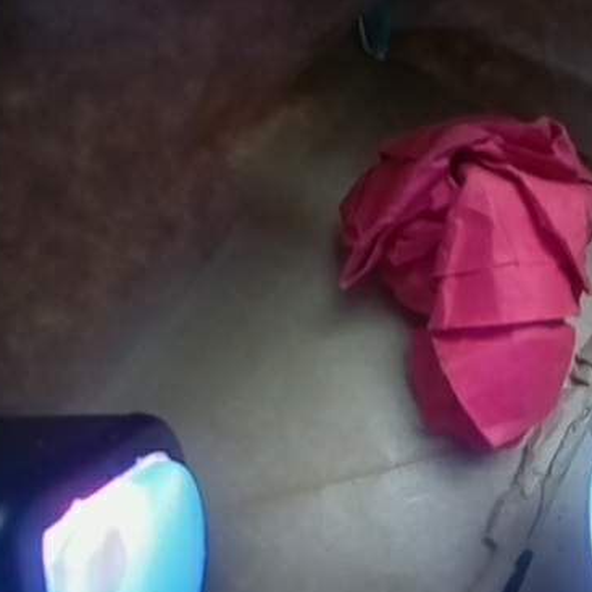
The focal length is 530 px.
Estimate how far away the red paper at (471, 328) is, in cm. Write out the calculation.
True size ≈ 6.0 cm
Edges: (471, 116), (471, 446)
Size in pixels = 446 − 116 = 330 px
Depth = focal length × true size ÷ size in pixels = 530 × 6.0 ÷ 330 = 9.6 cm
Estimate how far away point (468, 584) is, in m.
0.10
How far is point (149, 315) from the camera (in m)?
0.13
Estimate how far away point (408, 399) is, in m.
0.12
